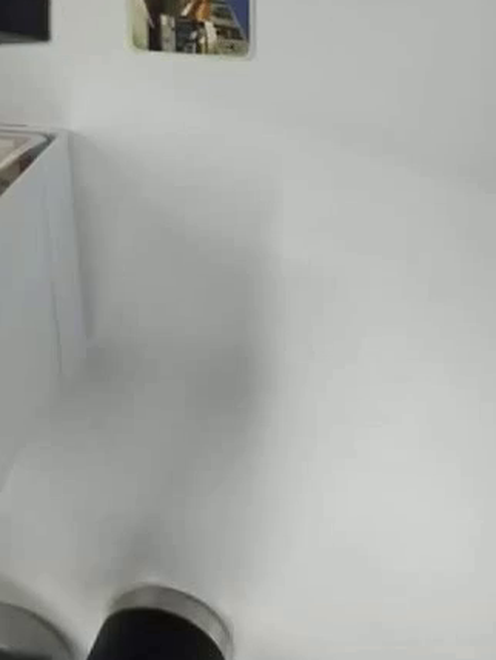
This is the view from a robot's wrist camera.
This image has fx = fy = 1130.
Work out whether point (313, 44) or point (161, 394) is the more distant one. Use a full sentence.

Between point (313, 44) and point (161, 394), the object deeper in the scene is point (161, 394).

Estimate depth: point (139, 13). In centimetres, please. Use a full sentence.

Point (139, 13) sits 44.5 centimeters from the camera.

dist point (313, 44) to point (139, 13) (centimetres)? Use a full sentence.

The distance of point (313, 44) from point (139, 13) is about 7.3 centimeters.

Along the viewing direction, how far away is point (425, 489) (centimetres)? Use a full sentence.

Point (425, 489) has a depth from the camera of 53.7 centimeters.

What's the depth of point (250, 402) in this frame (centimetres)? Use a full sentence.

Seen from the camera, point (250, 402) lies at a depth of 53.7 centimeters.

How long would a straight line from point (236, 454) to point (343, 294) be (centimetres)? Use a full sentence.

The real-world distance between point (236, 454) and point (343, 294) is approximately 10.8 centimeters.

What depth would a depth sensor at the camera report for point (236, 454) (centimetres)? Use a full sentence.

Measured from the camera, point (236, 454) is 55.6 centimeters away.

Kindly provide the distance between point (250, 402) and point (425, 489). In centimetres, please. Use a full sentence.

The estimated distance from point (425, 489) to point (250, 402) is 8.7 centimeters.

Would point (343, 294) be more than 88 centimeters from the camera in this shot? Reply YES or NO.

NO.

